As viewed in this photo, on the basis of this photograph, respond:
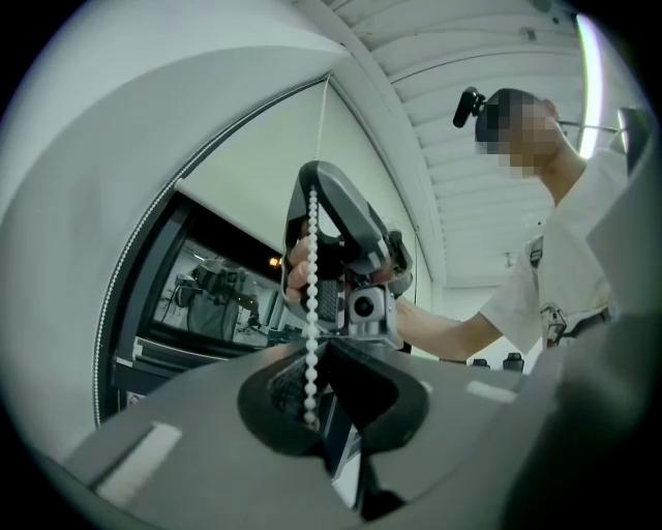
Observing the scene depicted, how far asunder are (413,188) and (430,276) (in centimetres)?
202.3

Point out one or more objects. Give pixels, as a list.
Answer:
- white bead chain [309,301]

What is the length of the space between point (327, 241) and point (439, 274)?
317.9 centimetres

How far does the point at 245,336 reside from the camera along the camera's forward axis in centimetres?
31.7

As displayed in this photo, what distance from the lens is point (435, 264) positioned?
7.440ft

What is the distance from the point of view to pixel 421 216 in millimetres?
1468

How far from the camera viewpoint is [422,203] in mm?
1322

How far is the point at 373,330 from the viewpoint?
11.8cm

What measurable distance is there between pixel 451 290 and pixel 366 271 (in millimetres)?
3831

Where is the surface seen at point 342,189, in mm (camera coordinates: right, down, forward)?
(8, -48, 96)

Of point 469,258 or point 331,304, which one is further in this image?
point 469,258

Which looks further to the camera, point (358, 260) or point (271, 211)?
point (271, 211)

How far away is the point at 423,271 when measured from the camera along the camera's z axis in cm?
187.8

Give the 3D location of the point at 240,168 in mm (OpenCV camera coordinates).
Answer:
(-202, -217, 292)

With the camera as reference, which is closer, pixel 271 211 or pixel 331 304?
pixel 331 304

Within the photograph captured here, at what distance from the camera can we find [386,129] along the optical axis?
32.36 inches

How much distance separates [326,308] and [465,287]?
4064 millimetres

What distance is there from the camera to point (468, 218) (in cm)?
157.4
